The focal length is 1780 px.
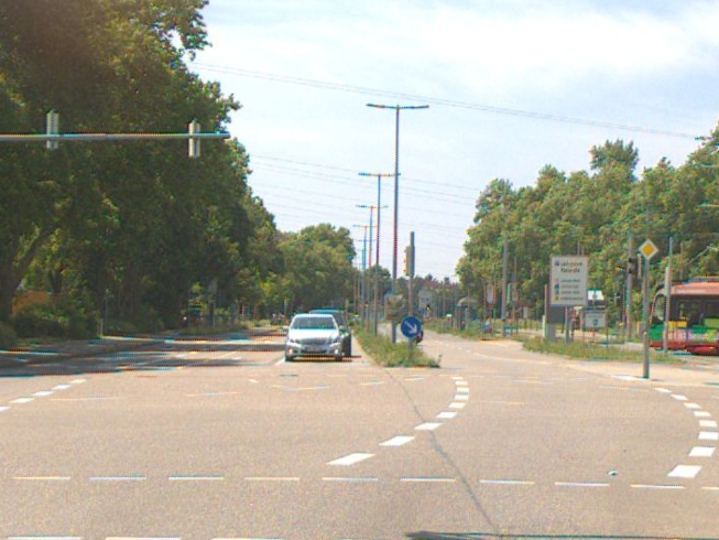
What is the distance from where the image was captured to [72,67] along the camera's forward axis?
5323cm

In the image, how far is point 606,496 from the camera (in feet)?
49.4

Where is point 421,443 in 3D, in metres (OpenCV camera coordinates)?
(0.72, 1.93, 20.64)

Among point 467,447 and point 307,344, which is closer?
point 467,447

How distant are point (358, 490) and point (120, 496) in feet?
6.62

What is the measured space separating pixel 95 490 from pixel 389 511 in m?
2.77

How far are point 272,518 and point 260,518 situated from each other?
0.09m

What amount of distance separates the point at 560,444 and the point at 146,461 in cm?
578

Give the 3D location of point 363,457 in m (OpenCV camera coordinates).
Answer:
(0.04, 1.87, 18.54)

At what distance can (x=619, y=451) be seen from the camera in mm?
20282

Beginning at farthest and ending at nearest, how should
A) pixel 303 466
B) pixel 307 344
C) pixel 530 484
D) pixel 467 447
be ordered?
pixel 307 344, pixel 467 447, pixel 303 466, pixel 530 484

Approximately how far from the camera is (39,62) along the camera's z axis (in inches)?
2070

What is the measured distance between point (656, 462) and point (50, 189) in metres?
51.4

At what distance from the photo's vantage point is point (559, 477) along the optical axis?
54.4ft

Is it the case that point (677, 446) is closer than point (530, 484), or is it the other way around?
point (530, 484)

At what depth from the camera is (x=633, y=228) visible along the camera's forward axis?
46.7 metres

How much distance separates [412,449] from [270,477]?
12.9 feet

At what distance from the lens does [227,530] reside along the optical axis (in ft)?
40.5

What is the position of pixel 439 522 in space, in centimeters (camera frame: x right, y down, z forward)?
(59, 175, 1284)

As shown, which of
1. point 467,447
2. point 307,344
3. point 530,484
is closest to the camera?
point 530,484

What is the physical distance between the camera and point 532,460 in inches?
725

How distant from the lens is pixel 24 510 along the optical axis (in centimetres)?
1348

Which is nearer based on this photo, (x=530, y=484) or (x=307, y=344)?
(x=530, y=484)
